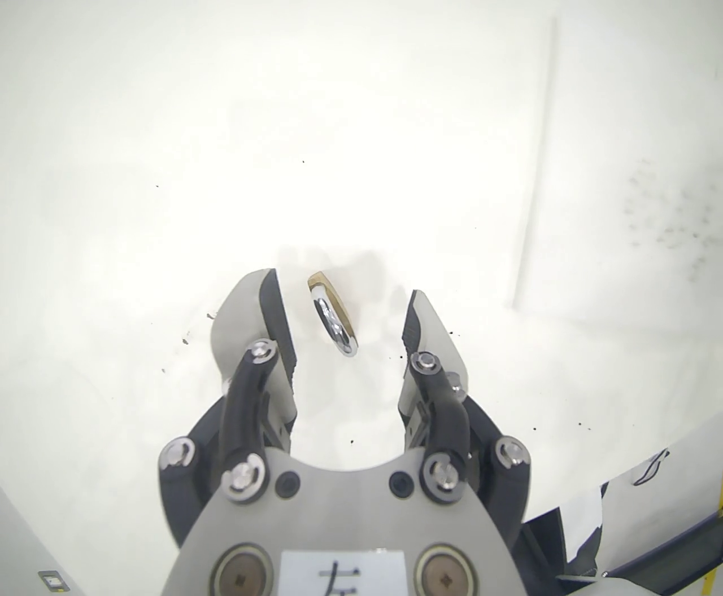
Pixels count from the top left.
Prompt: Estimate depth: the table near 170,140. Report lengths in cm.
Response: Close to 15.2 cm.

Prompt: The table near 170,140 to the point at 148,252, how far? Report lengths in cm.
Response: My estimate is 6.8 cm.

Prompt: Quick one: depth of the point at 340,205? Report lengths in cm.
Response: 16.5 cm.

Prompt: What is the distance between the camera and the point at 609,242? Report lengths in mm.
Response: It's about 180 mm away.

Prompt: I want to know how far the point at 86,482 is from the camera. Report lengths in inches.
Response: The camera is 7.3 in from the point at 86,482.

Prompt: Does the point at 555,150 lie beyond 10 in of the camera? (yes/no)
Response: no

